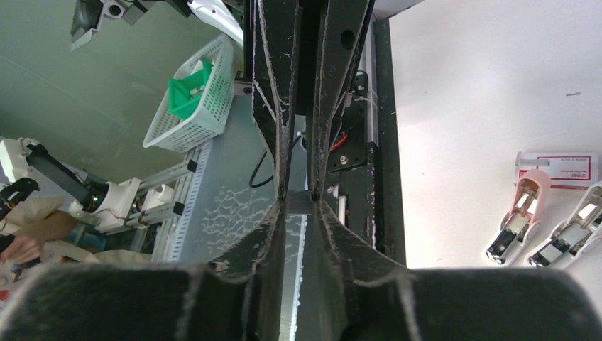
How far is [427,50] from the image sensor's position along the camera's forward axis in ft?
1.701

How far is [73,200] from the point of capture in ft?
2.887

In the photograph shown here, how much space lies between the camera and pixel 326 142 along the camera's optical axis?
14.5 centimetres

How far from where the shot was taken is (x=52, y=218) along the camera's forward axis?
820 mm

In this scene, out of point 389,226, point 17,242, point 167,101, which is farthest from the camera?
point 167,101

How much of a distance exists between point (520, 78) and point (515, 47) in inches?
2.23

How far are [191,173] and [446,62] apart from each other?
64.5 cm

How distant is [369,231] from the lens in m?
0.425

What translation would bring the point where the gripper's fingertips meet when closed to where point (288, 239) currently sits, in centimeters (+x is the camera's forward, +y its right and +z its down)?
(35.4, -2.3, 9.5)

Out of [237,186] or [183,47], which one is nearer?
[237,186]

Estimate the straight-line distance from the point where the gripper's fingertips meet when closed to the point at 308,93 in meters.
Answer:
0.076

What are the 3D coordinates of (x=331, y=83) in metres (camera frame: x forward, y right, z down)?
(0.147, 0.014, -0.042)

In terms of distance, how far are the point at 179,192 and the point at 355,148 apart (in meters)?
0.517

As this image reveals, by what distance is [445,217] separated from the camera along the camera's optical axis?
0.374 metres

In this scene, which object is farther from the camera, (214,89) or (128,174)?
(128,174)

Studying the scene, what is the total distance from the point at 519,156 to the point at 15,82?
5.665ft

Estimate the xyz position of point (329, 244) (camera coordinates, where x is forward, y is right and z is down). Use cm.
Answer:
(9.2, 0.8, 2.2)

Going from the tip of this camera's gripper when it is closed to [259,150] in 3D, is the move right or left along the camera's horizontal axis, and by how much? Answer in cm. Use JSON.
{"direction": "left", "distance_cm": 9.6}

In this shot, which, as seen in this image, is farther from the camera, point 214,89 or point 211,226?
point 214,89

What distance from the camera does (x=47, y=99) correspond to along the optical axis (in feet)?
4.410

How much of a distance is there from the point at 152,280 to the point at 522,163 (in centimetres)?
39.7

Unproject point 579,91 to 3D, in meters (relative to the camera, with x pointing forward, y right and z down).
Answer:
(0.349, 0.319, -0.092)

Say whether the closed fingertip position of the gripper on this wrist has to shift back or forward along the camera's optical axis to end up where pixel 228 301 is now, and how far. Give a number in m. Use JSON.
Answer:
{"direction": "back", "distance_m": 0.105}

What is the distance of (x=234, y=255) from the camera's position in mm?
83

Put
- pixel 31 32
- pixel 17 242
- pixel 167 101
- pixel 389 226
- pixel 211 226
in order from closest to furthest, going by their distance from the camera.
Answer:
pixel 389 226 → pixel 211 226 → pixel 17 242 → pixel 167 101 → pixel 31 32

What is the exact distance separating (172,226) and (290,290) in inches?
16.68

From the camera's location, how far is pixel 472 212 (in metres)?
0.358
